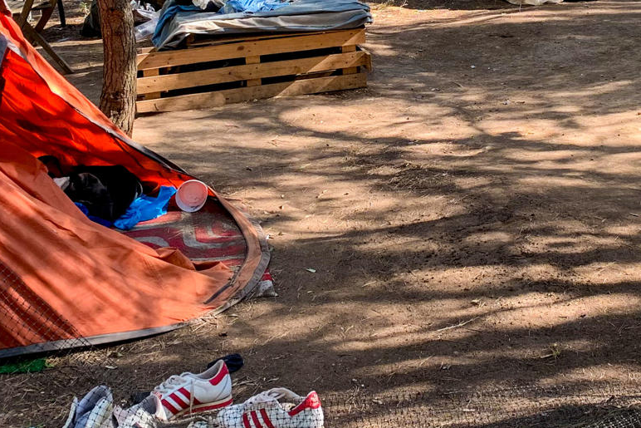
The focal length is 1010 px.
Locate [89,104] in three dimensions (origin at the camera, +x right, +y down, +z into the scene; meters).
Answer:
(-1.15, -0.56, 5.31)

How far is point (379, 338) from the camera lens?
3897 mm

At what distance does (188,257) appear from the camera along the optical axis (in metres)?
4.69

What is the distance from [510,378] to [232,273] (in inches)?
57.7

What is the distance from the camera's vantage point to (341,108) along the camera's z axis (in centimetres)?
715

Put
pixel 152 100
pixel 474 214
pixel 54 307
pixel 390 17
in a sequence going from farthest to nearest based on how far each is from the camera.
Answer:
pixel 390 17 > pixel 152 100 > pixel 474 214 > pixel 54 307

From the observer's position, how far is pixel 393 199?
213 inches

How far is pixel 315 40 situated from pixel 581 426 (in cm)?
484

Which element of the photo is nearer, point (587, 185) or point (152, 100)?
point (587, 185)

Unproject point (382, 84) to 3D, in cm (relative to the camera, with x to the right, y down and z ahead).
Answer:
(47, -99, 773)

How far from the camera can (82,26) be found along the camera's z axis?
9871 millimetres

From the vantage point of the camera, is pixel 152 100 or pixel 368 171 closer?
pixel 368 171

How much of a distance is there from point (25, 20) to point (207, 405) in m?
5.56

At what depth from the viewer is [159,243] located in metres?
4.81

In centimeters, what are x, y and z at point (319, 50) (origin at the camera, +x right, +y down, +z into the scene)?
(-1, -122, 755)

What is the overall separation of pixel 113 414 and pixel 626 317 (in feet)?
6.20

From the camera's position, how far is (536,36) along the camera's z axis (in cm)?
911

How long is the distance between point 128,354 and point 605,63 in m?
5.37

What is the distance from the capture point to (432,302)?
13.7 feet

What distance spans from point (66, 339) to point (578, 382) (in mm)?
1811

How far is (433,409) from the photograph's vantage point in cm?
329

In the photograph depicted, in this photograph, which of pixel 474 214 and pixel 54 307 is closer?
pixel 54 307

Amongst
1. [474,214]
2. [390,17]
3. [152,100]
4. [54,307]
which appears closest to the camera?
[54,307]
